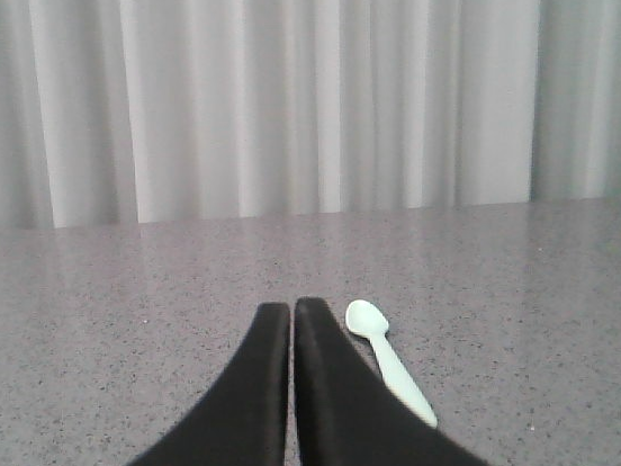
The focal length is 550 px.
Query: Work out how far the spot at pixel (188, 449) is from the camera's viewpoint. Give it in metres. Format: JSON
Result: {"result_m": 0.07}
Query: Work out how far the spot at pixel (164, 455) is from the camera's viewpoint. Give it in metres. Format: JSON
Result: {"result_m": 0.07}
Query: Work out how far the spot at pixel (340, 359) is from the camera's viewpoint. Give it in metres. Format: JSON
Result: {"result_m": 0.09}
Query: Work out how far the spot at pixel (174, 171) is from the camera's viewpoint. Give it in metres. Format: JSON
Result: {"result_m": 0.79}
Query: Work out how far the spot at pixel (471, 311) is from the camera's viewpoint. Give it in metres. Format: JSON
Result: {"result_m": 0.48}
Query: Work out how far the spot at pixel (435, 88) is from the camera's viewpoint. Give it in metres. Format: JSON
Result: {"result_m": 0.78}
